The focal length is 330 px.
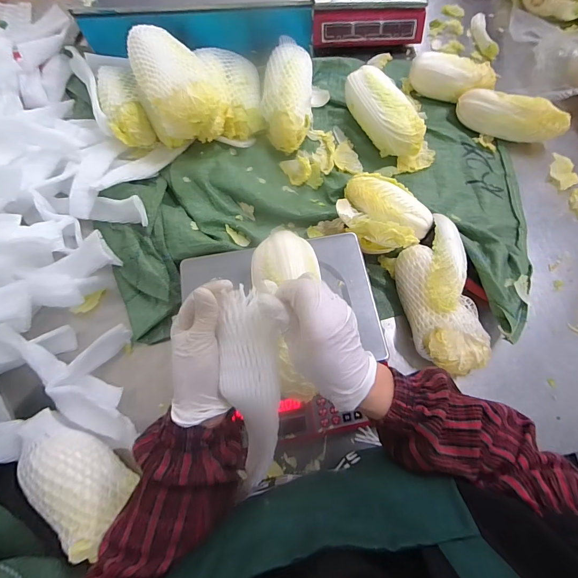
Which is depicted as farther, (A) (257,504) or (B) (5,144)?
(B) (5,144)

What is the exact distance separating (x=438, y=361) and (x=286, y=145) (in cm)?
52.5

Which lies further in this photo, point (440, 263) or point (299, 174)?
point (299, 174)

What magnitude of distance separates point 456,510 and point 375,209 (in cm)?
49.4

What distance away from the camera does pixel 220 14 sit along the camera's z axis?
722 millimetres

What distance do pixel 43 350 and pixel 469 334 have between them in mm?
691

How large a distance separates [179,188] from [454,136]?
2.066 feet

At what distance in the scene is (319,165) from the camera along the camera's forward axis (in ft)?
2.29

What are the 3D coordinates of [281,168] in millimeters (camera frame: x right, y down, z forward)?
(-12, -272, 728)

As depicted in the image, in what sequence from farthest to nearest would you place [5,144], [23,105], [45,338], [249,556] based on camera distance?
[23,105]
[5,144]
[45,338]
[249,556]

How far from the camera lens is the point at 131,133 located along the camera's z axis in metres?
0.67

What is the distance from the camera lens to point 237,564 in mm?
248

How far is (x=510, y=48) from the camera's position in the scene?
2.801 ft

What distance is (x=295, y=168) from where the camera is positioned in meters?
0.72

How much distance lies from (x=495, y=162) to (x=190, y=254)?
0.70 metres

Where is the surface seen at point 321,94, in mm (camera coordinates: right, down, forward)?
(84, -470, 761)

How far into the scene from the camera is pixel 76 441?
529 mm

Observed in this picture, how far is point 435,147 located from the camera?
731mm

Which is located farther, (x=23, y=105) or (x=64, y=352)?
(x=23, y=105)

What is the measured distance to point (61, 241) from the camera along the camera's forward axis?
0.61 metres

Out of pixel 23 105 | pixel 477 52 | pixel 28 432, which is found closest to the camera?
pixel 28 432

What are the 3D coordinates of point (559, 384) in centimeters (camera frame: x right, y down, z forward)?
(49.5, 17.1, 56.5)

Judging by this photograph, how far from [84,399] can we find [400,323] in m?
0.53
